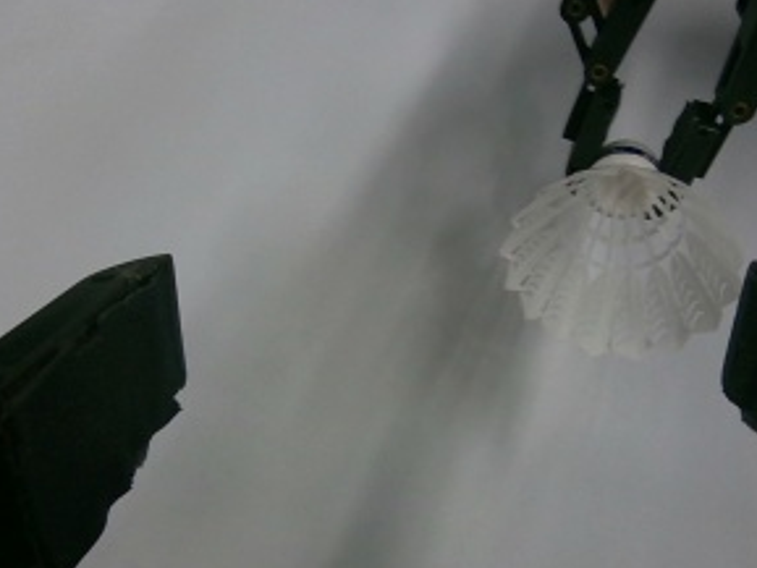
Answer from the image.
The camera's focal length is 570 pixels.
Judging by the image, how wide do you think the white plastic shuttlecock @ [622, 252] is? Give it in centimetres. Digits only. 6.7
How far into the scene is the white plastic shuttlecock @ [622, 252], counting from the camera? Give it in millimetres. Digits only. 197
